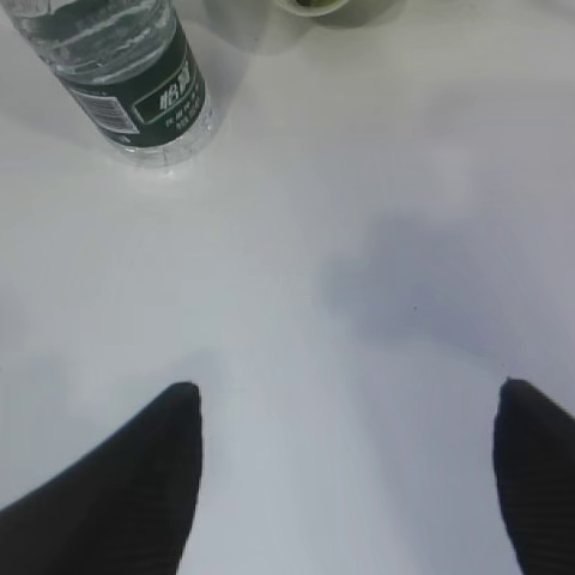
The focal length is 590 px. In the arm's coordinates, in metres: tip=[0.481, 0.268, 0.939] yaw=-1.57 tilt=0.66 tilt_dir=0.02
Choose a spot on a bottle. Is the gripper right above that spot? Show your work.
Bottle: pixel (114, 66)
Where the gripper would land: (346, 437)
Gap right in the image ~ -0.093 m
Gap up in the image ~ 0.139 m
Image right, in the arm's axes = (cos(yaw), sin(yaw)) = (cos(-1.57), sin(-1.57)) = (0.001, -1.000)
Image up, in the arm's axes = (-sin(yaw), cos(yaw)) = (1.000, 0.001)
Move = gap right * image right + gap up * image up = -0.093 * (0.001, -1.000) + 0.139 * (1.000, 0.001) = (0.139, 0.093) m
New position = tip + move = (0.481, 0.268) + (0.139, 0.093) = (0.620, 0.361) m
Distance to move = sqrt(0.139**2 + 0.093**2) = 0.167 m
Lined up (within 0.02 m)? 0.167 >= 0.02, so no
